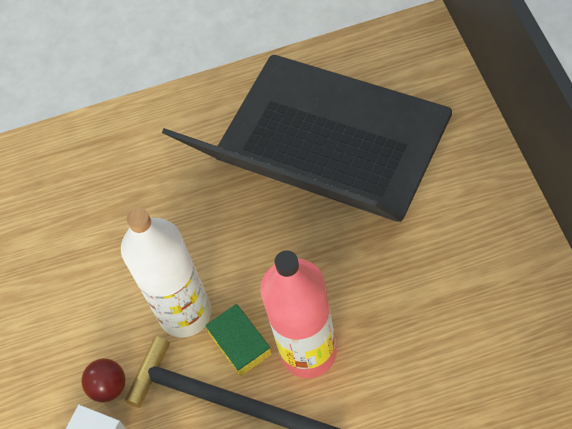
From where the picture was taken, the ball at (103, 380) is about five feet away.
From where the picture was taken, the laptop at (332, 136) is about six feet away.
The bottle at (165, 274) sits four feet from the camera.
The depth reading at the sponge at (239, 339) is five feet.
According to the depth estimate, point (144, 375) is five feet from the camera.
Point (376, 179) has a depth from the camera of five feet.
